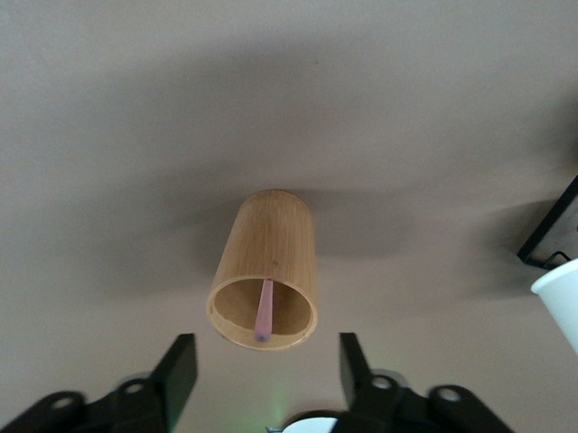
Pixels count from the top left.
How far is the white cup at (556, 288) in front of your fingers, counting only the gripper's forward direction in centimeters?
10.6 cm
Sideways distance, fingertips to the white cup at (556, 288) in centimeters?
22.1 cm to the right
